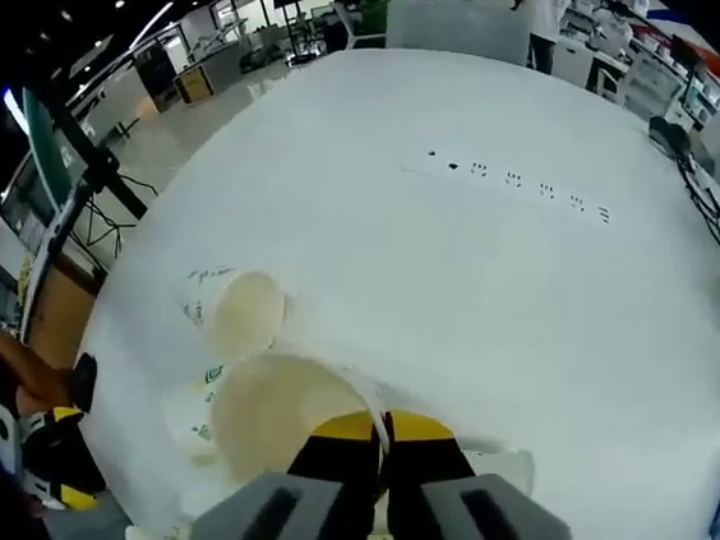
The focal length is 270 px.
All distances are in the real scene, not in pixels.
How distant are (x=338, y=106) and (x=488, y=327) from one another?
0.43 metres

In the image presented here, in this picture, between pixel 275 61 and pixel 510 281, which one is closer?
pixel 510 281

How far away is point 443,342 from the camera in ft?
0.62

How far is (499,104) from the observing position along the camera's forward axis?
364 millimetres

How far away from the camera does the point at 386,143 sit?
0.33 m

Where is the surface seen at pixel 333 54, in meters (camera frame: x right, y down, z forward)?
(-0.104, -0.725, 0.683)

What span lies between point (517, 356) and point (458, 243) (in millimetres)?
113

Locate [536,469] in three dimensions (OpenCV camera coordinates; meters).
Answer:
(0.127, 0.146, 0.123)

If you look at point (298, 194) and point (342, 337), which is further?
point (298, 194)

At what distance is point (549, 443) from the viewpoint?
0.13 m

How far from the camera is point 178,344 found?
233 millimetres

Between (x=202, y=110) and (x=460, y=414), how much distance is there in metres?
4.41

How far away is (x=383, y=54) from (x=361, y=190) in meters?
0.63

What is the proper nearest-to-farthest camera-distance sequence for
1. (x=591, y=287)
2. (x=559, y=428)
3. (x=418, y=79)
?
1. (x=559, y=428)
2. (x=591, y=287)
3. (x=418, y=79)

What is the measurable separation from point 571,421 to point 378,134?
397mm

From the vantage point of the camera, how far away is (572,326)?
172mm

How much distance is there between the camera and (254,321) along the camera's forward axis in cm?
19.1

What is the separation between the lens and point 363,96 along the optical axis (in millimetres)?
428

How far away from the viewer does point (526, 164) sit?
274mm

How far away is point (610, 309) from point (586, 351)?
0.06 m

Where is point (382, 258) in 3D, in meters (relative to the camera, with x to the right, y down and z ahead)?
(0.020, -0.010, 0.238)

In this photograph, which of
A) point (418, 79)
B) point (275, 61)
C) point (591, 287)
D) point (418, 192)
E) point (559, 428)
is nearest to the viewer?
point (559, 428)

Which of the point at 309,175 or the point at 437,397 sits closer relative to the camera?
the point at 437,397
